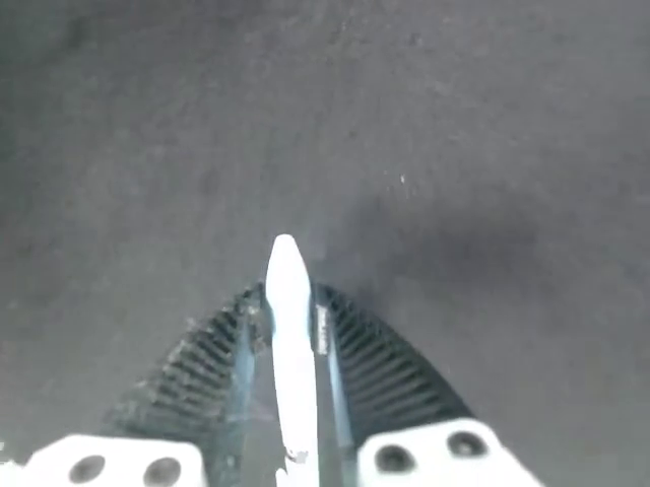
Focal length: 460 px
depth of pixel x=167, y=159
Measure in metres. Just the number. 0.134
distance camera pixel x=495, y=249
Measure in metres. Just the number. 0.141
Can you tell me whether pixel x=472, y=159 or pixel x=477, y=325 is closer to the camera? pixel x=472, y=159
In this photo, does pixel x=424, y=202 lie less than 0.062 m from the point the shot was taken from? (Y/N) N
